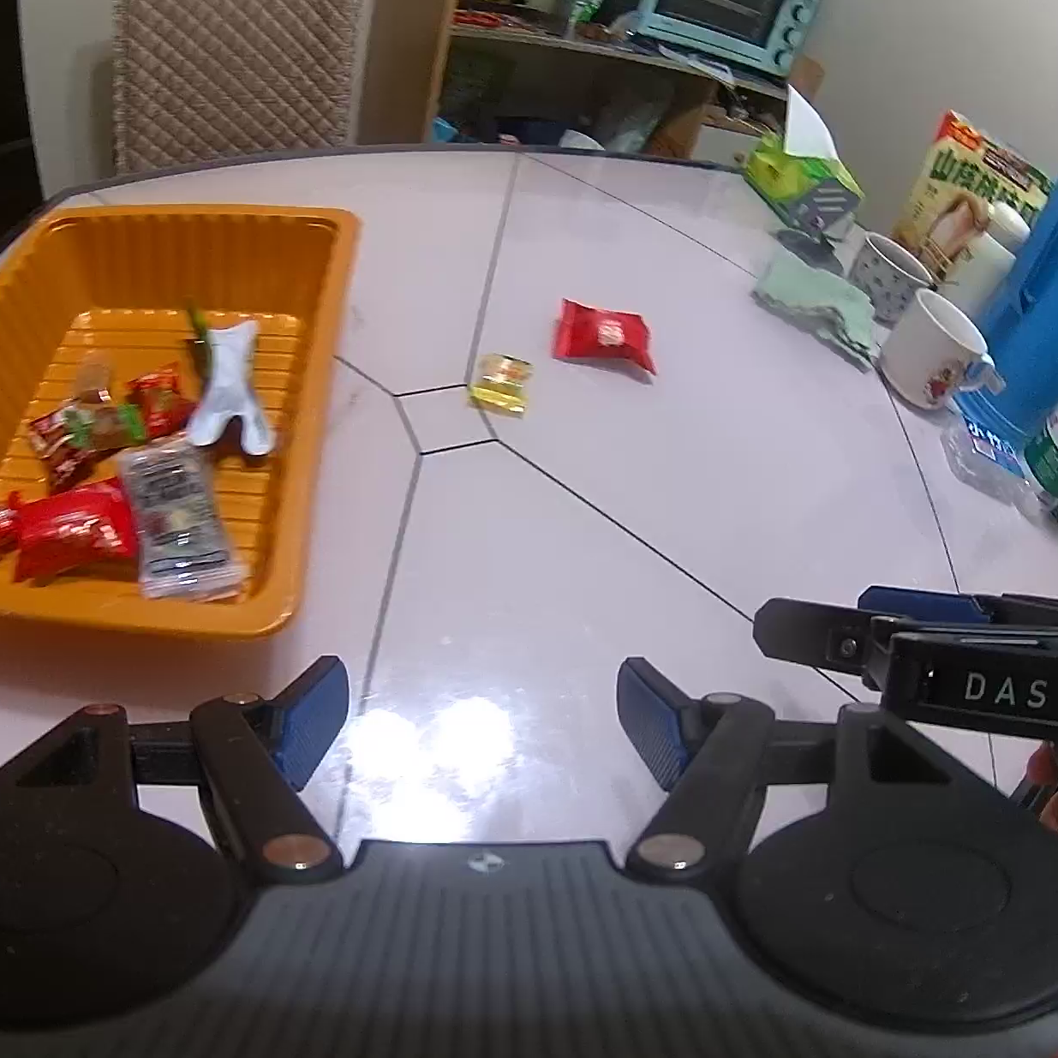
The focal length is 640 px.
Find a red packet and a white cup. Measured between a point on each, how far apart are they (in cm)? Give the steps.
Red packet: at (588, 332), depth ≈ 40.1 cm
White cup: at (936, 355), depth ≈ 43.3 cm
Gap across the image ≈ 31.9 cm
Depth gap = 43.3 - 40.1 = 3.2 cm
Distance = sqrt(gap across the image^2 + depth gap^2) = sqrt(31.9^2 + 3.2^2) = 32.1 cm
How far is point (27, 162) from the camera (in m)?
1.787
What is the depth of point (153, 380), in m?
0.302
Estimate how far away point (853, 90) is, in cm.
98.6
